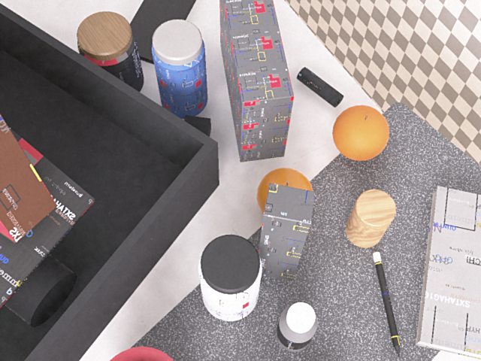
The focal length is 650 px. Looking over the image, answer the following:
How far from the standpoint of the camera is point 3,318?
78.7cm

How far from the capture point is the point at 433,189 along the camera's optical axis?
0.869 m

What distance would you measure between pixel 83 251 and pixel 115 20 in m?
0.296

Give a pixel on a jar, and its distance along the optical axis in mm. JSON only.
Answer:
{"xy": [230, 277], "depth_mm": 679}

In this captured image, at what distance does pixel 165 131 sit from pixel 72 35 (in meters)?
0.274

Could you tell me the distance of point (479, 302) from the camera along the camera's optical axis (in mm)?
783

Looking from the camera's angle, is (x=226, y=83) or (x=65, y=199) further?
(x=226, y=83)

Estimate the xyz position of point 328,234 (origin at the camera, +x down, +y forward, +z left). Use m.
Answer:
(0.069, 0.840, -0.113)

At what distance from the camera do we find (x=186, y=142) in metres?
0.789

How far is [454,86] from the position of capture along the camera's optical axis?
1.184 m

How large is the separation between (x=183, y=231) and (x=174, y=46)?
0.233 meters

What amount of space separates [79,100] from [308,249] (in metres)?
0.380

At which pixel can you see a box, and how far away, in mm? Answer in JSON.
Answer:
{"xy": [285, 229], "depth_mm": 658}

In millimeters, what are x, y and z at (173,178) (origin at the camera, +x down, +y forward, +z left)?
(-2, 868, 89)

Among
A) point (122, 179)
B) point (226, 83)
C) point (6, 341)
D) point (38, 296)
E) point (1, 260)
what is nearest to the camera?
point (1, 260)

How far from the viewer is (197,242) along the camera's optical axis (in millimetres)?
834

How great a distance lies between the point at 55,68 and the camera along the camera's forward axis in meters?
0.868

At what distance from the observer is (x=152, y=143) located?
0.865 m

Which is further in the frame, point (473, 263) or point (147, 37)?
point (147, 37)
